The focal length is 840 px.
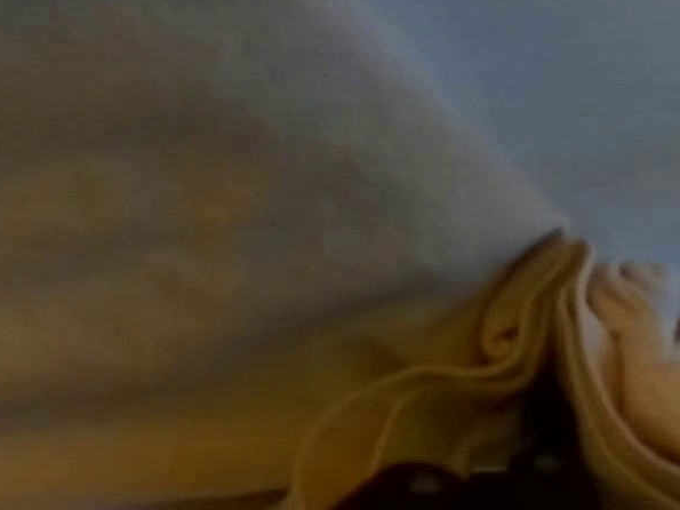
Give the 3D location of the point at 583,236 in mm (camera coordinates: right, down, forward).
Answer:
(45, -4, 151)

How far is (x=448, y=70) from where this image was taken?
0.432 feet

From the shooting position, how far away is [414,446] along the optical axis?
138 millimetres

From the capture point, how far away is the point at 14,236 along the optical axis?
0.13m

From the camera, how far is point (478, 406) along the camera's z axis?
140 millimetres

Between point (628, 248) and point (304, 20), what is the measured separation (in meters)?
0.07

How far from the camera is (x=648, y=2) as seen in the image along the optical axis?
0.13 metres

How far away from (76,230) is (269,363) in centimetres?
3.7

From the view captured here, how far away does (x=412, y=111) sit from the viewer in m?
0.13

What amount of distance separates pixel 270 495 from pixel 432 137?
2.74 inches

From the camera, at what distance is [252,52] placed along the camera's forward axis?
124 millimetres

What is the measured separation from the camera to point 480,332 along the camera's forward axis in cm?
14.3

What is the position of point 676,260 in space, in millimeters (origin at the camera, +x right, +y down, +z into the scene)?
(65, 1, 155)

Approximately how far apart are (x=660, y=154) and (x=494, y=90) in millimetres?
33

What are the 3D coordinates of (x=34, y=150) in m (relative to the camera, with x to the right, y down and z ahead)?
(-0.042, -0.014, 0.127)

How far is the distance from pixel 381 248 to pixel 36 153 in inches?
2.03

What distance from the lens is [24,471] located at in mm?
143

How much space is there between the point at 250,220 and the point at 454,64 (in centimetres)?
4.0
